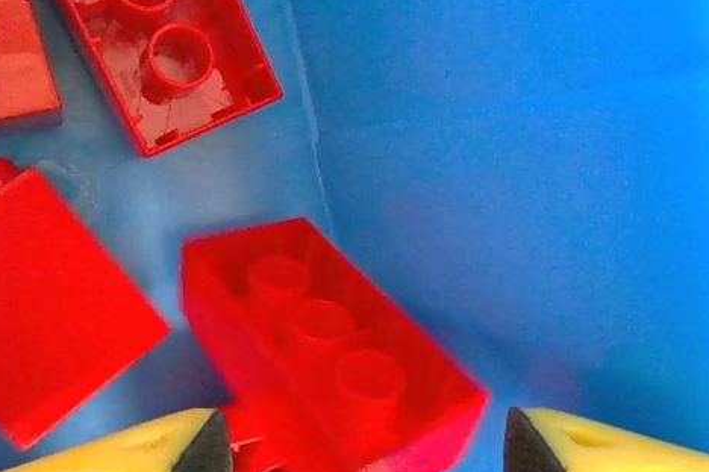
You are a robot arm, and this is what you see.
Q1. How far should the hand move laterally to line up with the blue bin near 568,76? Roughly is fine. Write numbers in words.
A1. Right three centimetres.

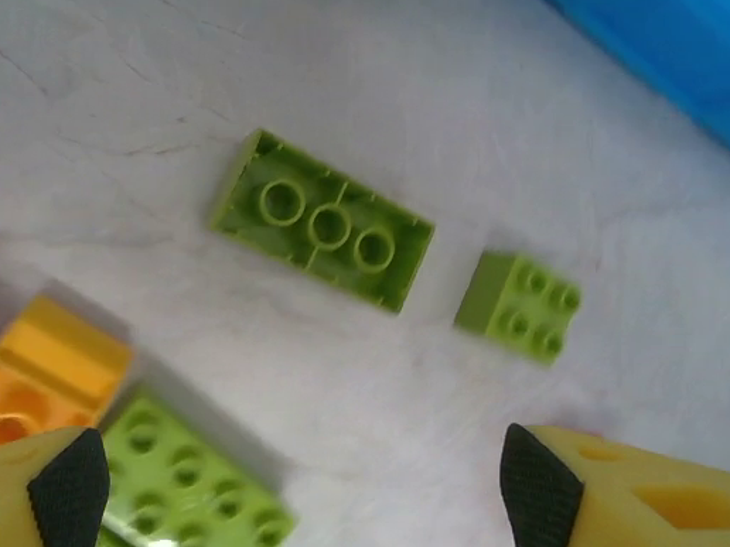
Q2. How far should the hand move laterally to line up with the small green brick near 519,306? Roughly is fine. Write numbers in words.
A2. Right seven centimetres.

